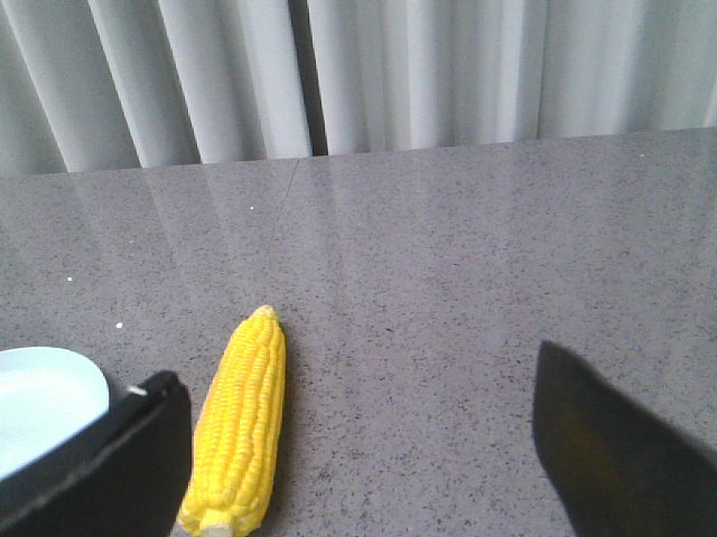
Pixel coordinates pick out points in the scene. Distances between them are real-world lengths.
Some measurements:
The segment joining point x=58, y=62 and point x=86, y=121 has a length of 3.2 in.
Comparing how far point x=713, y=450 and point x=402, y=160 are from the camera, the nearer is point x=713, y=450.
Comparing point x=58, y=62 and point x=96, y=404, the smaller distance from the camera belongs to point x=96, y=404.
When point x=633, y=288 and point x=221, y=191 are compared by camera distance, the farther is point x=221, y=191.
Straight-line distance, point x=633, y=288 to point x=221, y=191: 18.4 in.
